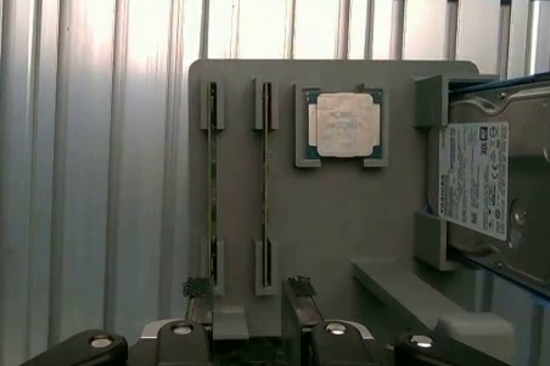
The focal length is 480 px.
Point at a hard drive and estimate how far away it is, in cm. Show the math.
Position in the image: (518, 172)
Opposite edges: (520, 80), (520, 282)
Span in pixels = 282 - 80 = 202 px
Physical span: about 10.1 cm
Depth = focal length * physical span / span in pixels = 480 * 10.1 / 202 = 24.0 cm
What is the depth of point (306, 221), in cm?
33.8
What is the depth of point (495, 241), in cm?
25.6
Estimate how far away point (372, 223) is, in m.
0.340
